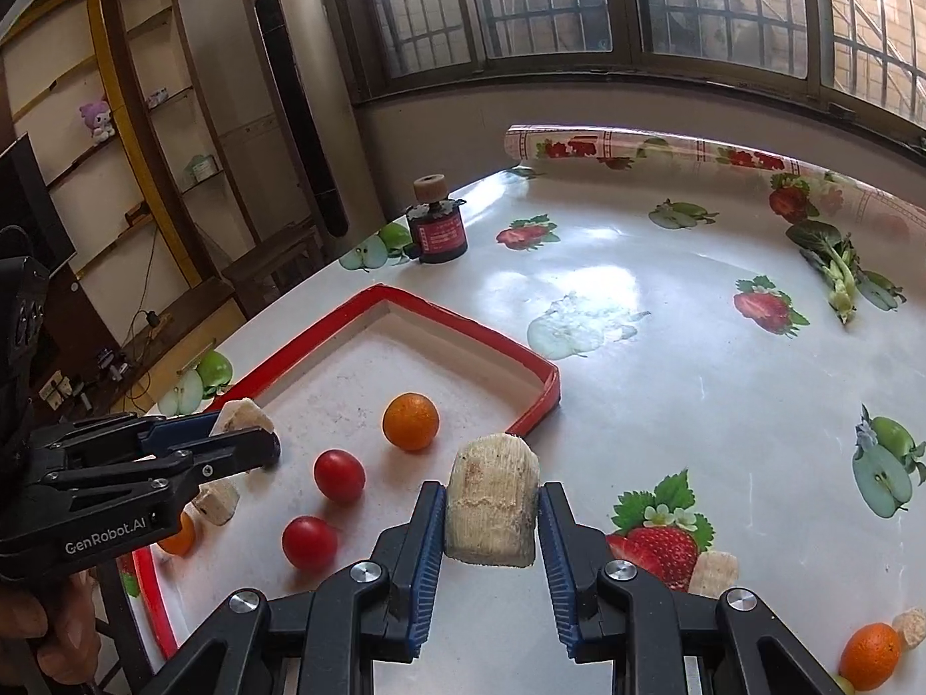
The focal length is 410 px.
If the small orange at (410, 421) tows the red fruit at (676, 550) behind it, which way is the pair heading in the image, left or right?
Answer:
Left.
Should I tell a person facing the camera to turn to their right from the red fruit at (676, 550) to find the pale banana chunk at (491, 514)?
Answer:
Yes.
